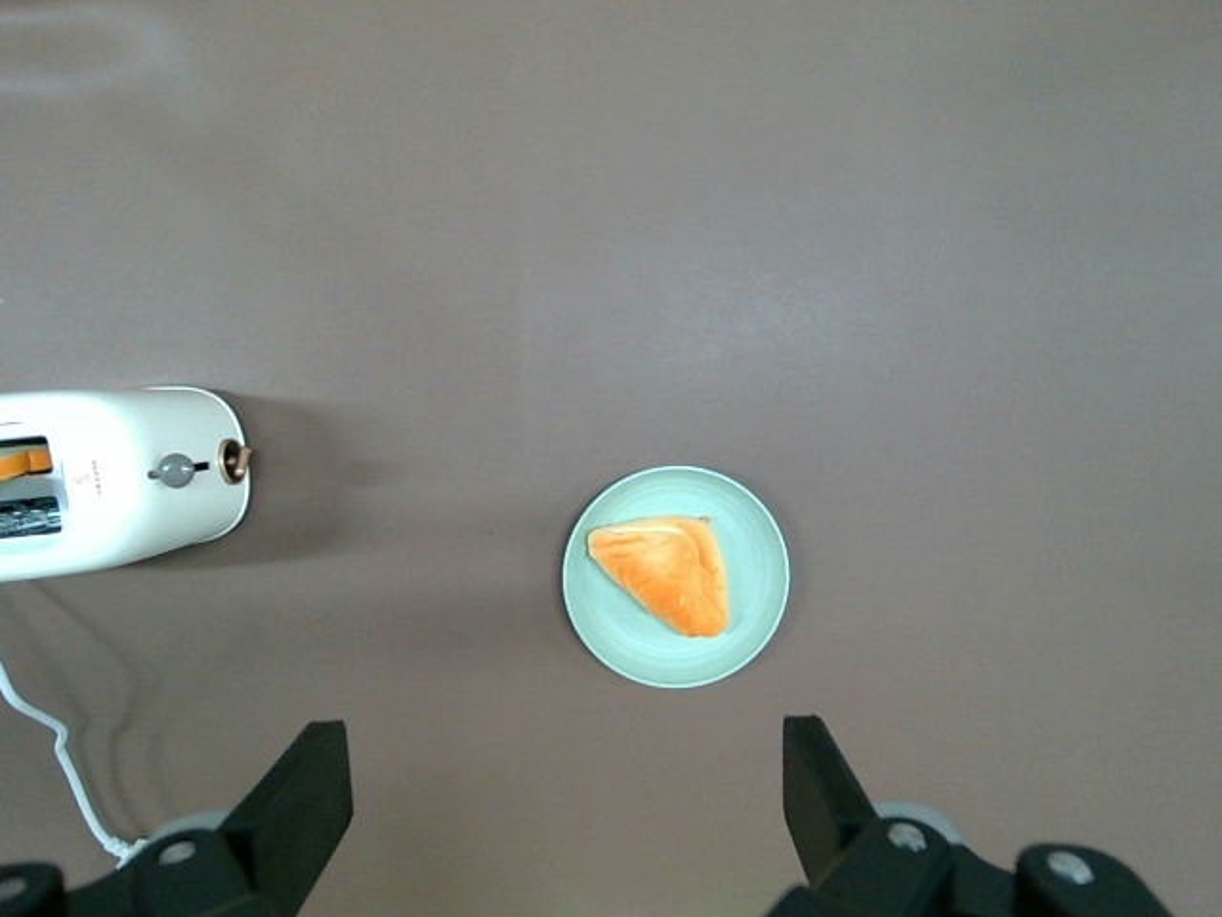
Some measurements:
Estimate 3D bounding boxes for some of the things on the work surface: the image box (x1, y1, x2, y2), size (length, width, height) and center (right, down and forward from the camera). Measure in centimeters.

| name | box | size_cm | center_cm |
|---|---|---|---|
| light green plate | [563, 466, 790, 688] | [19.5, 19.3, 1.7] | [5.7, 10.7, 65.8] |

